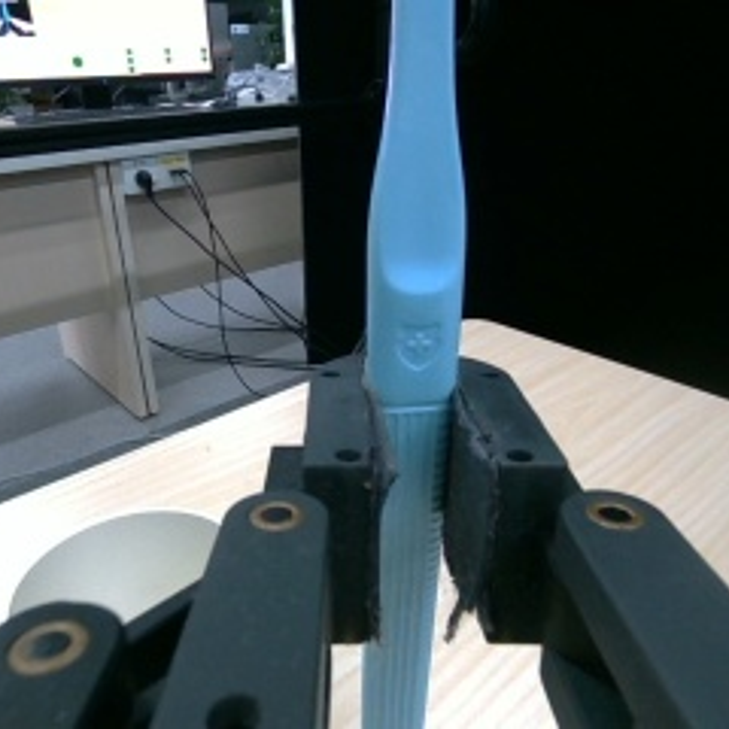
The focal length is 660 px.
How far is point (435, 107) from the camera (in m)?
0.076
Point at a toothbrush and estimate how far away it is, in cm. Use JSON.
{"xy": [417, 189], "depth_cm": 7.9}
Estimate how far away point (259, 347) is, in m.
1.975
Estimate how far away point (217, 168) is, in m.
1.572
